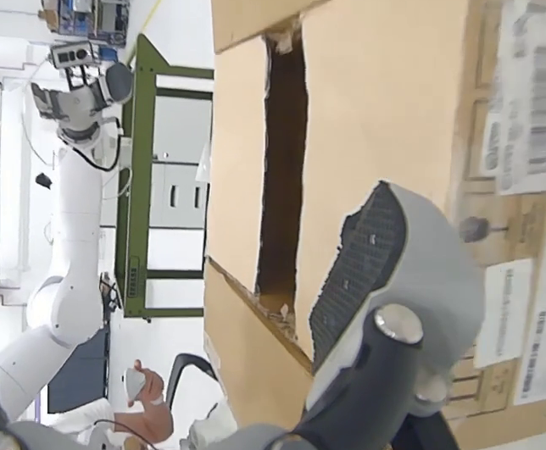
**Question:** What's the distance from my viewpoint to point (11, 182)?
1: 376.1 inches 2: 138.0 inches 3: 227.8 inches
**Answer:** 3

**Question:** Does the camera see point (102, 159) at a greater distance than point (482, 225)?
1: Yes 2: No
**Answer:** 1

**Question:** Point (446, 325) is how far from the camera?
1: 5.0 inches 2: 3.5 inches
**Answer:** 2

**Question:** Between point (276, 372) and point (242, 354), what's closest to the camera?
1: point (242, 354) 2: point (276, 372)
**Answer:** 2

**Question:** What is the distance between the camera and point (290, 398)?
1: 12.1 inches 2: 7.7 inches
**Answer:** 1

